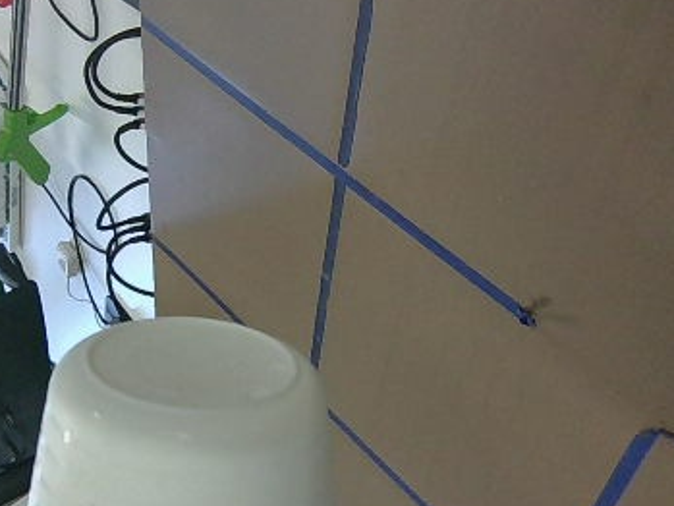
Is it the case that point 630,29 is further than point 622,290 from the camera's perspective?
No

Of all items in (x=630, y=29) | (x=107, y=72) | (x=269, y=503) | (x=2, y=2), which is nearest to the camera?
(x=269, y=503)

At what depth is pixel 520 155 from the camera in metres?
0.472

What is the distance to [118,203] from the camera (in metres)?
1.036

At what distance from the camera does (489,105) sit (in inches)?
18.63

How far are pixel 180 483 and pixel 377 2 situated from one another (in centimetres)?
38.9

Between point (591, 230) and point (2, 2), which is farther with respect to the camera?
point (2, 2)

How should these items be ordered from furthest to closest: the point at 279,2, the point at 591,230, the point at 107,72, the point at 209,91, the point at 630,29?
the point at 107,72, the point at 209,91, the point at 279,2, the point at 591,230, the point at 630,29

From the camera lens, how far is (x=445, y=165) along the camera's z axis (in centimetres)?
51.7

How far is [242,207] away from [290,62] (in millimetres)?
161

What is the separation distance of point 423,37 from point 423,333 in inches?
7.99

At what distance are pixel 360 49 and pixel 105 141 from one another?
0.596 meters

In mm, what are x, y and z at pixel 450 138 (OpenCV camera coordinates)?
(62, -63, 504)

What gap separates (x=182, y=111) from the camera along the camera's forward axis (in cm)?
71.7

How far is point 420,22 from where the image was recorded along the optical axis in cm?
48.4

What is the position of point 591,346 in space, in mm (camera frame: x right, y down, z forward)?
(134, 50, 494)

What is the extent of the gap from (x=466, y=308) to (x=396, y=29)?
172mm

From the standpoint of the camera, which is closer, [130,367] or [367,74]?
[130,367]

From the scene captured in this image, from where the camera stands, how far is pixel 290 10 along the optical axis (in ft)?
1.839

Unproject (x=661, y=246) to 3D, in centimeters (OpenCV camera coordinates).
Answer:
(14.8, -0.3, 43.3)

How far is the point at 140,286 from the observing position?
1026 millimetres

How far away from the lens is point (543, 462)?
56.5 cm

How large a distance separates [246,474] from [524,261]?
0.360m
